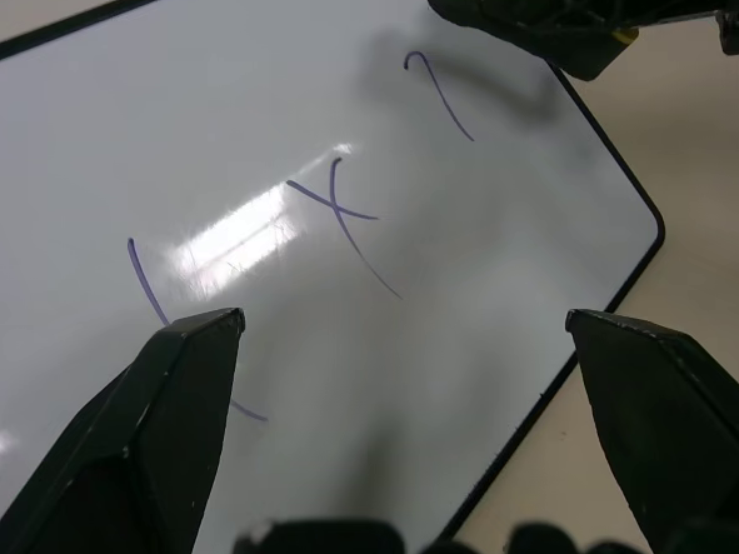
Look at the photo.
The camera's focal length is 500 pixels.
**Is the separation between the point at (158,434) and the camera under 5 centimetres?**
no

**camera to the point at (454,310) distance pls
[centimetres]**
18.5 centimetres

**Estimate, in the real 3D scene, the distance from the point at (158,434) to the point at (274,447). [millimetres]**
88 millimetres

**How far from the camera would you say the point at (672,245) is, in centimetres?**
24.5 centimetres

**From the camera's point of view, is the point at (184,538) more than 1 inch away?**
yes

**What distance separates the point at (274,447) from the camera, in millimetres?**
147 millimetres

